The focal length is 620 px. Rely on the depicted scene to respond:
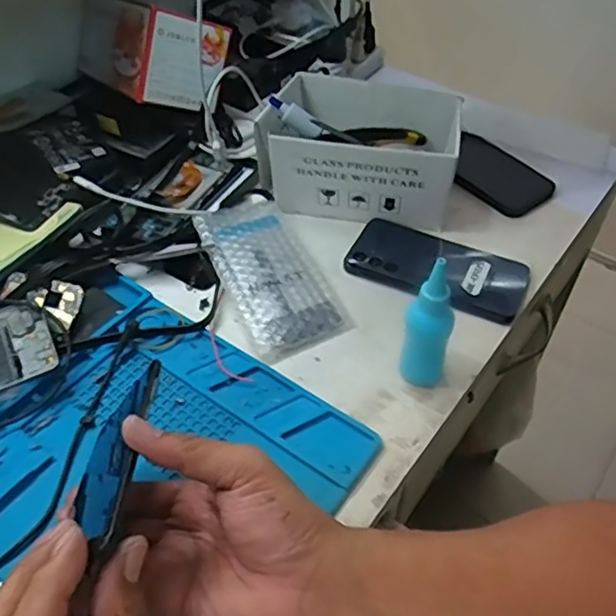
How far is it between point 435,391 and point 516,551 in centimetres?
17.3

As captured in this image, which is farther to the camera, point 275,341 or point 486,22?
point 486,22

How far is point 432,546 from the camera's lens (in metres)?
0.331

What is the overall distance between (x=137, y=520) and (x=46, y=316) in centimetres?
20.9

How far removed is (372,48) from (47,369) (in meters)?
0.615

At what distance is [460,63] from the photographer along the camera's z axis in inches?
54.28

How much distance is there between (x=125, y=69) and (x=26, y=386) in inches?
14.64

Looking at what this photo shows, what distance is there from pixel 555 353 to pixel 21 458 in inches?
48.70

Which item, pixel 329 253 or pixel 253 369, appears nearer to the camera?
pixel 253 369

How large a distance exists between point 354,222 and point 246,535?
1.262 feet

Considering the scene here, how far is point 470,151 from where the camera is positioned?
685 millimetres

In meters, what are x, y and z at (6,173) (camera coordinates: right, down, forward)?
(-0.292, -0.131, 0.602)

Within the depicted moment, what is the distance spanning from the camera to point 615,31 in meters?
1.056

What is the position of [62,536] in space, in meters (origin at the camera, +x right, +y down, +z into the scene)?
(-0.106, 0.098, 0.269)

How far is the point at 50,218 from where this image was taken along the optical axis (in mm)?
570

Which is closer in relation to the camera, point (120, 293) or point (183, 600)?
point (183, 600)

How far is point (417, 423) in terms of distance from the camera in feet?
1.559

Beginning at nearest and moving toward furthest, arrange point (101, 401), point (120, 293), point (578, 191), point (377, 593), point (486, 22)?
1. point (377, 593)
2. point (101, 401)
3. point (120, 293)
4. point (578, 191)
5. point (486, 22)

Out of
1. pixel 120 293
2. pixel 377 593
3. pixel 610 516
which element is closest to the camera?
pixel 377 593

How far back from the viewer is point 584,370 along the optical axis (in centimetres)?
140.1

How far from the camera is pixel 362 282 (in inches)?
22.52

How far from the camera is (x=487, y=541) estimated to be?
34.4cm

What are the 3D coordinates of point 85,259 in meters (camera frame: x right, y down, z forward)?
(-0.202, -0.044, 0.564)
